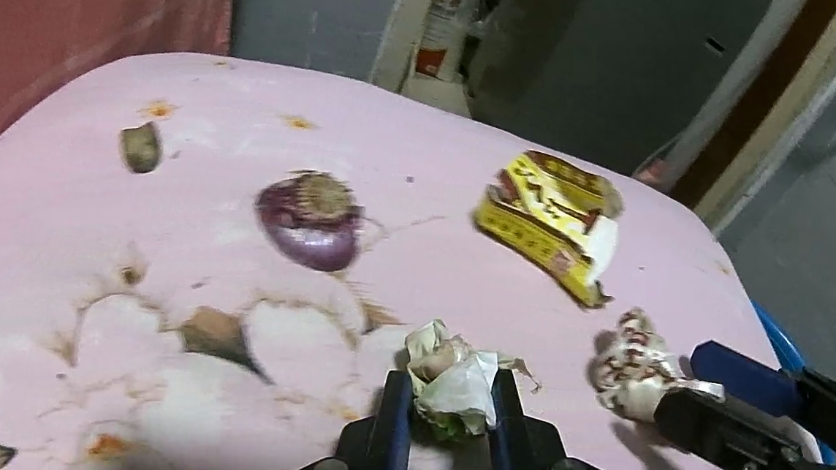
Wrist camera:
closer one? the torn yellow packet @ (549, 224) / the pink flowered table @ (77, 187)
The pink flowered table.
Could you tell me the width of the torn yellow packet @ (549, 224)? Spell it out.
Six centimetres.
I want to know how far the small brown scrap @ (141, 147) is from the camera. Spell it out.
Fourteen centimetres.
